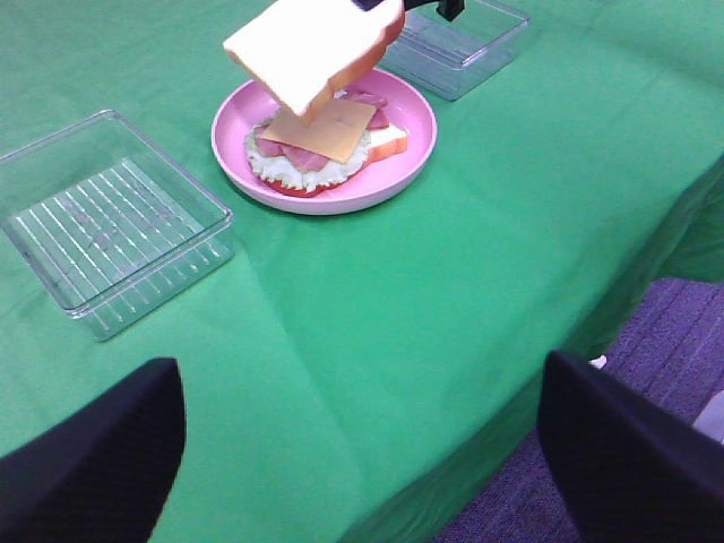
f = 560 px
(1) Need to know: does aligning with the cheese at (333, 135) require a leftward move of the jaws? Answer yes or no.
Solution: yes
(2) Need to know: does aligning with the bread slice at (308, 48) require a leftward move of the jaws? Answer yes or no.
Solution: yes
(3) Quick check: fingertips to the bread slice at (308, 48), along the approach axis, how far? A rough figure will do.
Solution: approx. 0.36 meters
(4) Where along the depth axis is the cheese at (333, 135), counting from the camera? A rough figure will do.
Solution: approx. 0.51 meters
